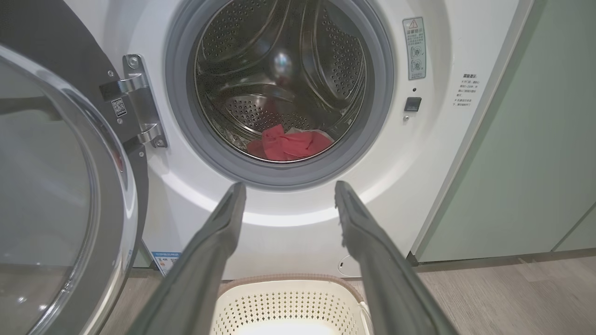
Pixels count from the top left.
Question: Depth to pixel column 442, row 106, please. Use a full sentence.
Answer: From the lens, pixel column 442, row 106 is about 0.330 m away.

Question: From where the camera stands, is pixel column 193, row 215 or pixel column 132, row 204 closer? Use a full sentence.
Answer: In the depth comparison of pixel column 193, row 215 and pixel column 132, row 204, the closer one is pixel column 132, row 204.

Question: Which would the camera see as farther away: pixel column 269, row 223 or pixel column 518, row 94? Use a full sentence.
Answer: Of pixel column 269, row 223 and pixel column 518, row 94, the more remote from the camera is pixel column 269, row 223.

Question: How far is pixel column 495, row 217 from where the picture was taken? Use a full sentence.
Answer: Pixel column 495, row 217 has a depth from the camera of 0.485 m.

